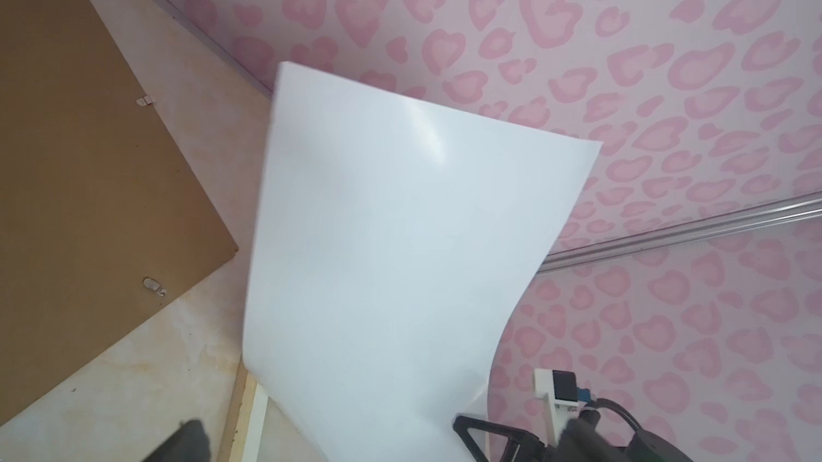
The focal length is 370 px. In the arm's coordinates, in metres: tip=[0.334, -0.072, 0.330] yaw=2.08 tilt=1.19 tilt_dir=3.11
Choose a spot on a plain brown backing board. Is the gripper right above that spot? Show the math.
Plain brown backing board: at (38, 199)
Spot straight below the gripper: (28, 430)
Gap right in the image ≈ -0.046 m (measured in the arm's xy plane; from this camera angle, the point appears right of the landing spot)
Gap up in the image ≈ 0.162 m
Image right, in the arm's axes = (cos(yaw), sin(yaw)) = (cos(2.08), sin(2.08)) = (-0.487, 0.873)
Image up, in the arm's axes = (-sin(yaw), cos(yaw)) = (-0.873, -0.487)
Move = gap right × image right + gap up × image up = -0.046 × (-0.487, 0.873) + 0.162 × (-0.873, -0.487) = (-0.119, -0.119) m
Target = tip + move = (0.334, -0.072) + (-0.119, -0.119) = (0.215, -0.191) m
Length of the move = √((-0.119)² + (-0.119)²) = 0.168 m
Lined up (within 0.02 m)? 0.168 ≥ 0.02, so no
